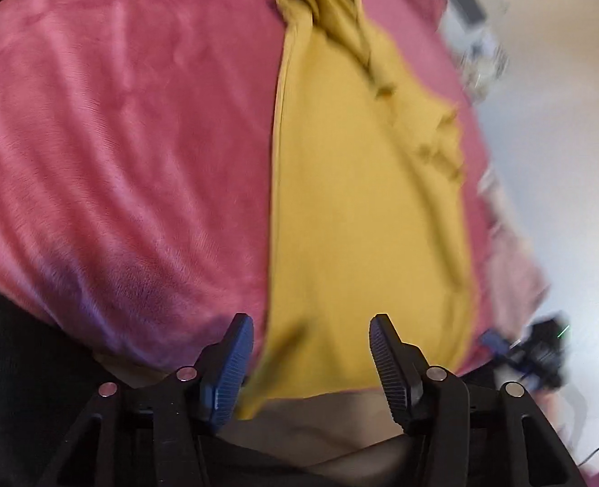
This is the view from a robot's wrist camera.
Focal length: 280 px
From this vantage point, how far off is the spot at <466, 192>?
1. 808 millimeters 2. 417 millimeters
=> 2. 417 millimeters
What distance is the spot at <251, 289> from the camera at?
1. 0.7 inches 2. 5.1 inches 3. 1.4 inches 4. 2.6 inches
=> 2. 5.1 inches
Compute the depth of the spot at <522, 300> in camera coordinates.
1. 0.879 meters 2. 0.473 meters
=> 2. 0.473 meters
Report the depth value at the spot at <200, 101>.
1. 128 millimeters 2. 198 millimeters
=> 1. 128 millimeters
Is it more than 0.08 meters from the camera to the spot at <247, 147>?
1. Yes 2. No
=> 1. Yes
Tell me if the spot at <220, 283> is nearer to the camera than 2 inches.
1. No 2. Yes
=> 1. No
